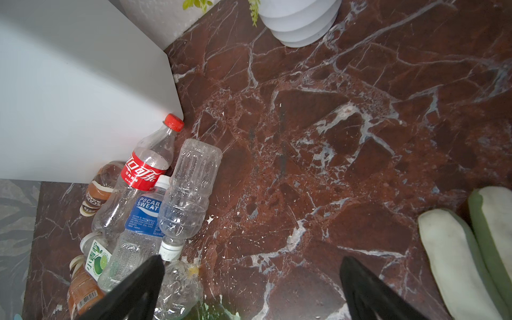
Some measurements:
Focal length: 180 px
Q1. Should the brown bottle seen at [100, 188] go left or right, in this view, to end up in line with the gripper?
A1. right

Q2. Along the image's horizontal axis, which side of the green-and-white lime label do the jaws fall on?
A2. right

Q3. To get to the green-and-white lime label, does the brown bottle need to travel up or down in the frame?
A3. down

